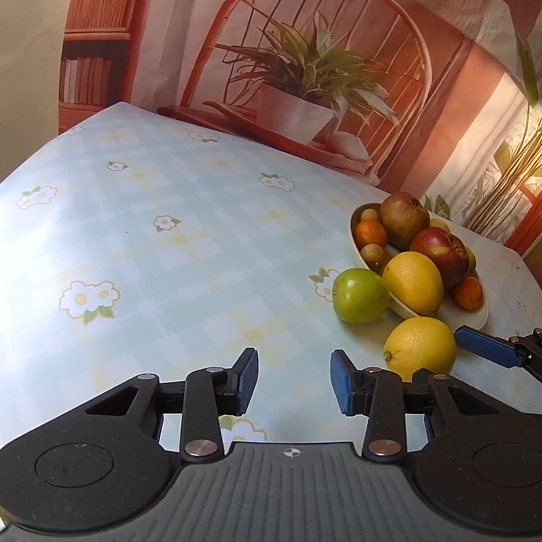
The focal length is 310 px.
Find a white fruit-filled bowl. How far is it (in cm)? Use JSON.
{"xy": [452, 315], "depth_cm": 31.5}
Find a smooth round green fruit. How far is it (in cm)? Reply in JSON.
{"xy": [360, 290], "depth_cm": 23.4}
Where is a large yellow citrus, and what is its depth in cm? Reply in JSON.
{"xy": [411, 277], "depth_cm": 25.6}
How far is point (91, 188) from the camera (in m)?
0.256
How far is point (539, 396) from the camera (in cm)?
28.7
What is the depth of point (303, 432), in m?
0.184
